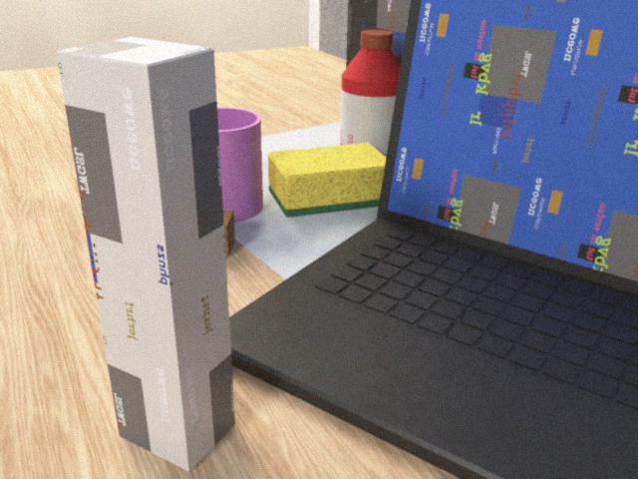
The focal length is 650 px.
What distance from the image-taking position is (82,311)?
42.2cm

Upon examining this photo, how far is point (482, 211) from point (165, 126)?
300mm

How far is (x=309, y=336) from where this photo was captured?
380 mm

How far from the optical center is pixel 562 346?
37.3 cm

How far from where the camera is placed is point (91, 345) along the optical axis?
1.279 feet

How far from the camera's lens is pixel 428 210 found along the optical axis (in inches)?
19.73

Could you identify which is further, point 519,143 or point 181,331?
point 519,143

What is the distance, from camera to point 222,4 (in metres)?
2.573

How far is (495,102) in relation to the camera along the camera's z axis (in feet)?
1.496

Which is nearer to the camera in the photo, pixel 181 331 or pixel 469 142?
pixel 181 331

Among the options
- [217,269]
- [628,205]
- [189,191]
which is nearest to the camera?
[189,191]

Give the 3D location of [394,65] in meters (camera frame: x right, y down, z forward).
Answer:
(0.071, -0.164, 0.612)

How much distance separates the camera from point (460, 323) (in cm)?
39.4

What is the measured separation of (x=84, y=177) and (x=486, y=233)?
31.0cm

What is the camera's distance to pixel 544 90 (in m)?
0.436

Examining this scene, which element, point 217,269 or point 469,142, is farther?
point 469,142

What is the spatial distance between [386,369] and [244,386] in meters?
0.079

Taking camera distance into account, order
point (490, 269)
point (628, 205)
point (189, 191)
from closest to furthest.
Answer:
point (189, 191)
point (628, 205)
point (490, 269)

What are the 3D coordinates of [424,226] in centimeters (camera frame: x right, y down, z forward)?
(8.2, -1.0, 50.6)

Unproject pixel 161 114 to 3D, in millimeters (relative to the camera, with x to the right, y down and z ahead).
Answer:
(-56, -44, 230)

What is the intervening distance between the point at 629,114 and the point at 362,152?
24.0 centimetres

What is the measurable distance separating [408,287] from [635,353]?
13.9cm

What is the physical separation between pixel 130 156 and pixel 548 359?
0.254 meters
